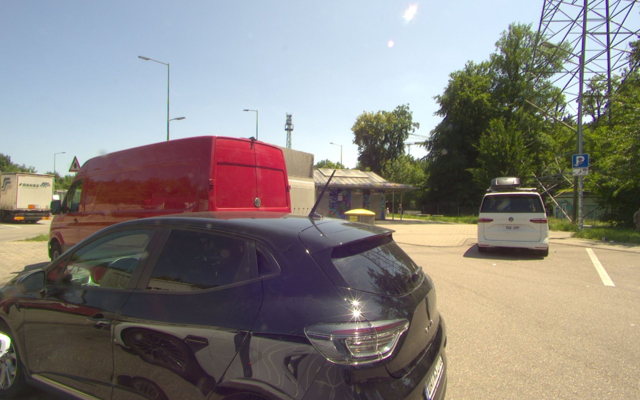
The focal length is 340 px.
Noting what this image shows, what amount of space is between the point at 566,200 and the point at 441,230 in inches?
1043

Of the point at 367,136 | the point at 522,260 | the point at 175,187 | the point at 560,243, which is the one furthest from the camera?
the point at 367,136

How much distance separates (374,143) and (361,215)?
46137 millimetres

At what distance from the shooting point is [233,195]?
515cm

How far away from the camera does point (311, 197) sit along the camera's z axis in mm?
9471

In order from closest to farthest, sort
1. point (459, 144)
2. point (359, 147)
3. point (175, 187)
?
point (175, 187) → point (459, 144) → point (359, 147)

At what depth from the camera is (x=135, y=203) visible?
5.93 m

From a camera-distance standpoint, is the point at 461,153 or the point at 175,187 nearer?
the point at 175,187

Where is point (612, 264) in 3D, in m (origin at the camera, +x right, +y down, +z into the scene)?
(7.41, 1.58, 8.84)

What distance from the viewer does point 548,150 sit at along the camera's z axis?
50.7 metres

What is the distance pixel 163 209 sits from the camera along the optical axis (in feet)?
17.7

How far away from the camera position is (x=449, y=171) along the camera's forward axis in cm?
5312

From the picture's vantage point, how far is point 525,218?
32.4ft

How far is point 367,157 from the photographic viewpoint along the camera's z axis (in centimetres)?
6515

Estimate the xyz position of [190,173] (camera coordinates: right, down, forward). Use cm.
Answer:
(-194, -38, 512)

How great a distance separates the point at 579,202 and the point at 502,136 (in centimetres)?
1152

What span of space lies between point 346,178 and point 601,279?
2352 cm

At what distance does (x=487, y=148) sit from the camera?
33.9 m

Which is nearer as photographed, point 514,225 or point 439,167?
point 514,225

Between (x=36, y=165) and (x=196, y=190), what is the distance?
90.7 meters

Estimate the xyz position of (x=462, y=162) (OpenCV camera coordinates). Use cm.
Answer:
(1991, -503, 4881)

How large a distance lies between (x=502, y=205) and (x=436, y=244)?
4.08 metres
